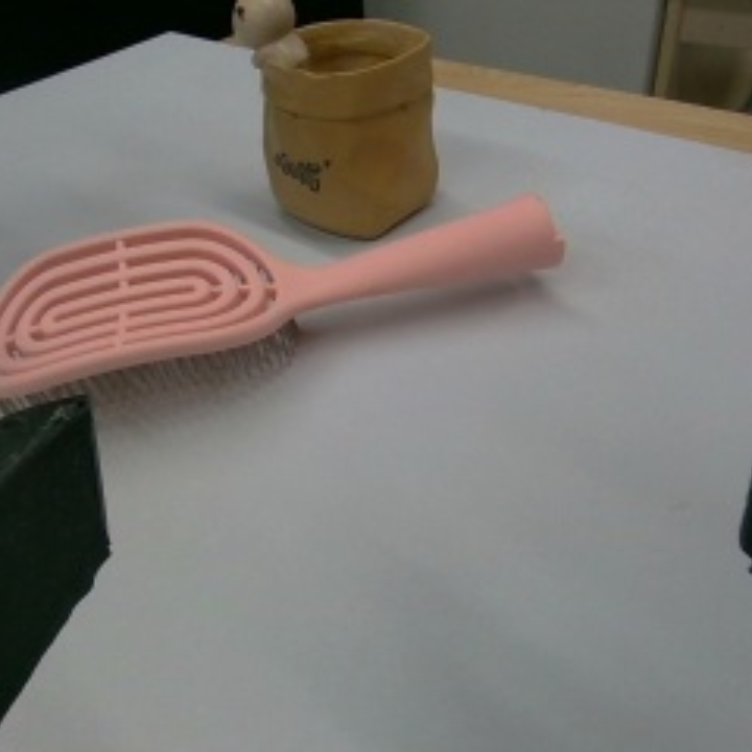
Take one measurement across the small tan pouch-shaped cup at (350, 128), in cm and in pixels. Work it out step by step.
Actual size ≈ 7.5 cm
Edge pixels: (264, 128), (430, 128)
Apparent size = 430 - 264 = 166 px
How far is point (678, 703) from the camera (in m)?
0.154
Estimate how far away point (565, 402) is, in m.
0.227
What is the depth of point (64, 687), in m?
0.173
